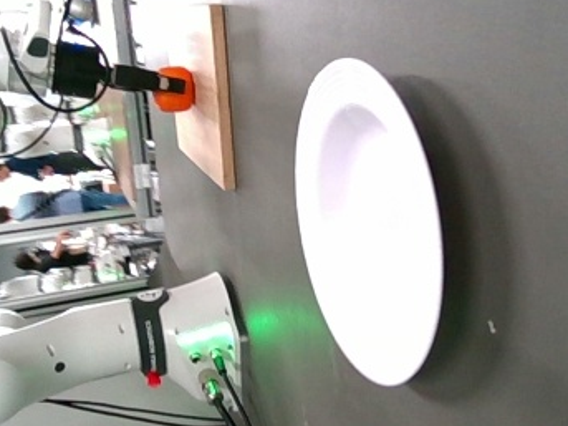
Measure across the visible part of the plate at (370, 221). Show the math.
Actual size ≈ 21.0 cm
Opposite edges: (346, 58), (392, 385)
Size in the image = sqrt((392 - 346)^2 + (385 - 58)^2) = 330 px
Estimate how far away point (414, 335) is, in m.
0.384
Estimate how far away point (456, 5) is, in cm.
35.0
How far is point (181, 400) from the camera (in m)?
1.085
